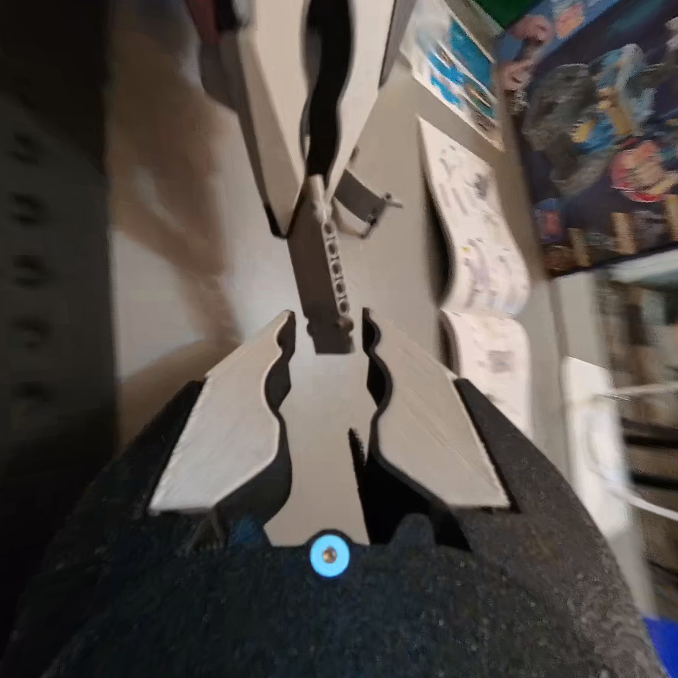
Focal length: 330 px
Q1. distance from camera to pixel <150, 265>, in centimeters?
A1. about 15.0 cm

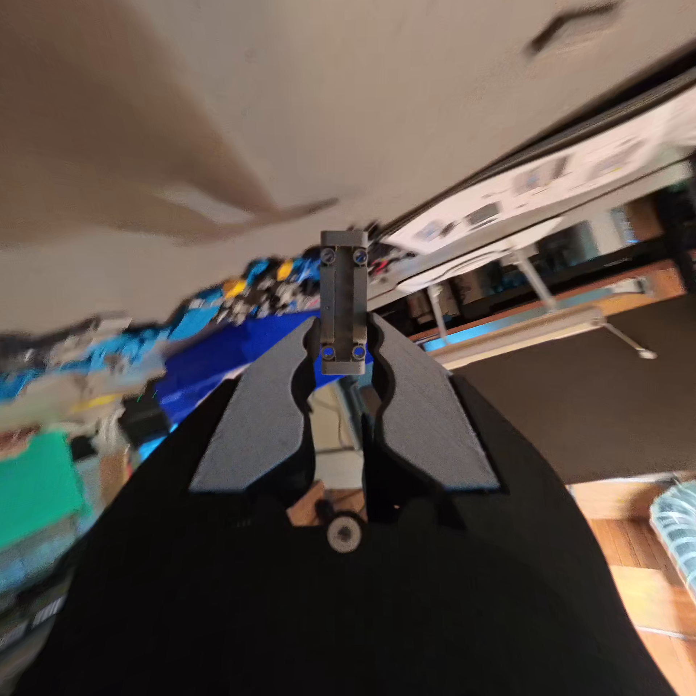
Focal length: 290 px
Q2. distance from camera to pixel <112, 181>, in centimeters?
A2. about 8.5 cm

